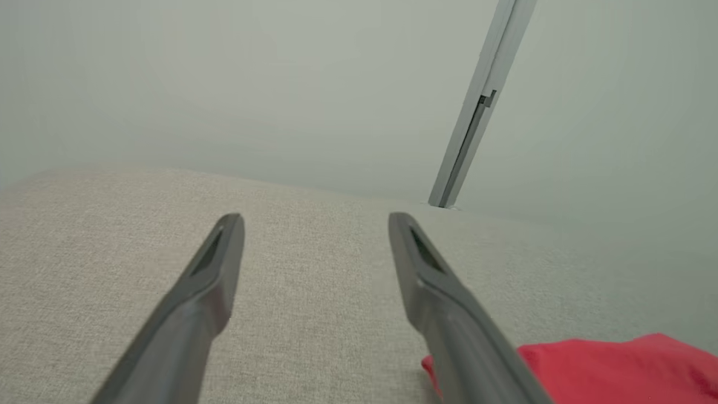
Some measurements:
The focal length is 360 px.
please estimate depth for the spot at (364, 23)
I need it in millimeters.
647 millimeters.
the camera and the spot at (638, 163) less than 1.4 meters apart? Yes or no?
Yes.
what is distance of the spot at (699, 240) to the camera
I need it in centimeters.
95.7 centimeters.
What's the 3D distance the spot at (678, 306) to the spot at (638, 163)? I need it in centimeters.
55.5 centimeters.
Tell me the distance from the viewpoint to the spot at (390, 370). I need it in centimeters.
24.0 centimeters.
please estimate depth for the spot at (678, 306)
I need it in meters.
0.405 meters.
